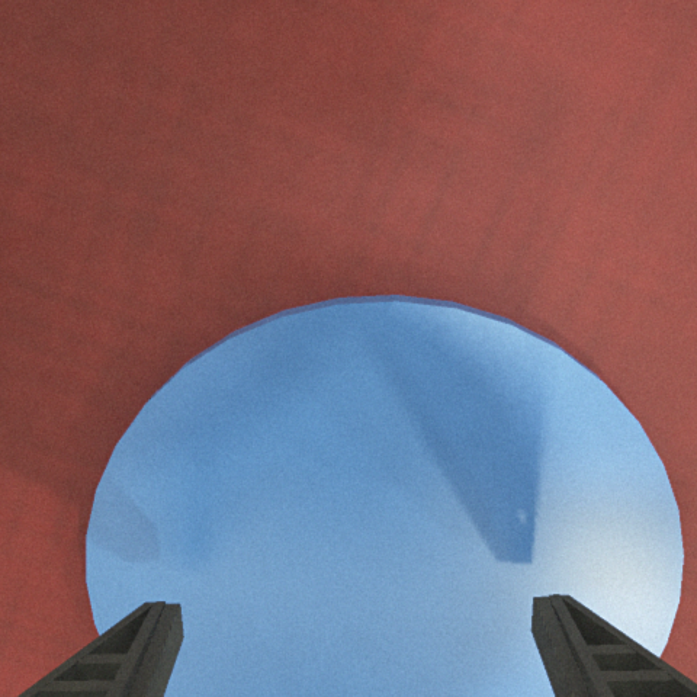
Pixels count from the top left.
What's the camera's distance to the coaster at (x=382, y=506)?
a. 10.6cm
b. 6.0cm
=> a. 10.6cm
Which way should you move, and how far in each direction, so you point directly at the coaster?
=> Right 0.4cm and up 1.3cm.
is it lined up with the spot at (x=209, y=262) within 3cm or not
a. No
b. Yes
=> a. No
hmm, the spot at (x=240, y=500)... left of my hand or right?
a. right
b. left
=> b. left
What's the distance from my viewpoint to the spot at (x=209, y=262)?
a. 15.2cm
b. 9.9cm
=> b. 9.9cm
